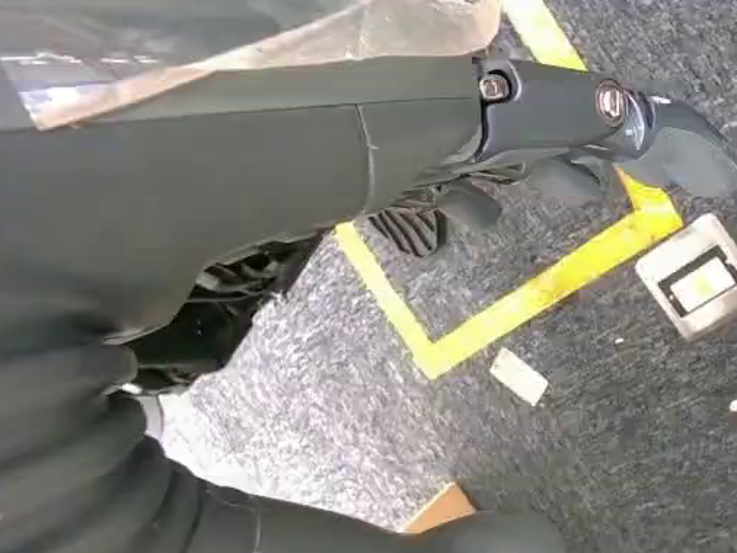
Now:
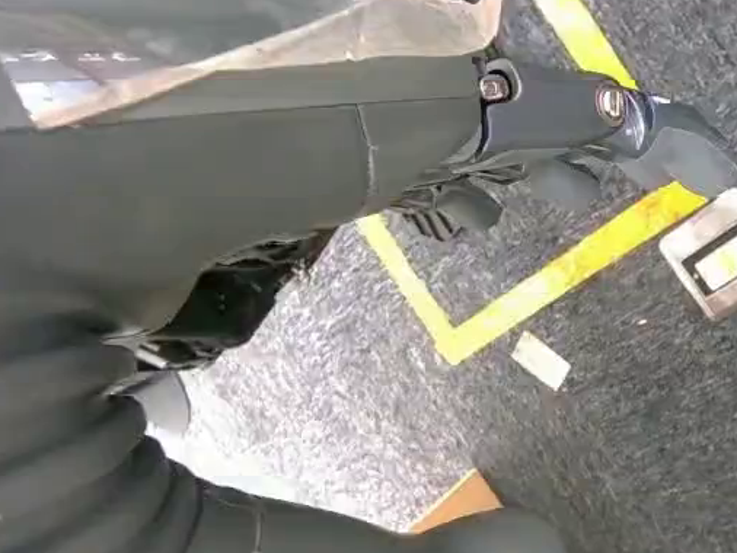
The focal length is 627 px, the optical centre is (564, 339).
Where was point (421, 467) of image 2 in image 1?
[399, 479]
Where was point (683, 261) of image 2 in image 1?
[659, 282]
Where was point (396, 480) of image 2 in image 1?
[374, 492]
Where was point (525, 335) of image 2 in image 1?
[503, 351]
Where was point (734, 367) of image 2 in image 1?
[709, 386]
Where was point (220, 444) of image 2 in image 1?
[194, 454]
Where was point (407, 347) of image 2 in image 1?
[384, 360]
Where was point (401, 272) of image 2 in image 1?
[379, 287]
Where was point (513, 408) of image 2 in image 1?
[491, 422]
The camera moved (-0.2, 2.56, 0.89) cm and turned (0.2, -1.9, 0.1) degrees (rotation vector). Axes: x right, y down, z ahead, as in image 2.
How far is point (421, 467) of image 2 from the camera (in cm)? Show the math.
In image 1: (399, 479)
Lens distortion: small
Without the rotation = (399, 479) rotated by (-0.2, 1.9, -0.1) degrees = (421, 480)
Shift in y = 480 - 467 = 13 px
Pixels from centre = 480 - 339 = 141 px
Depth = (focal length × move down - pixels from centre × move ahead) / shift = (627 × 2.56 - 141 × 0.89) / 13 = (1605.12 - 125.49) / 13 = 1479.63 / 13 = 113.8 cm
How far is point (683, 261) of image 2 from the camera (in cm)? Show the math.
In image 1: (659, 282)
Lens distortion: small
Without the rotation = (659, 282) rotated by (-0.2, 1.9, -0.1) degrees = (680, 284)
Shift in y = 284 - 261 = 23 px
Pixels from centre = 284 - 339 = -55 px
Depth = (focal length × move down - pixels from centre × move ahead) / shift = (627 × 2.56 - (-55) × 0.89) / 23 = (1605.12 - (-48.95)) / 23 = 1654.07 / 23 = 71.9 cm
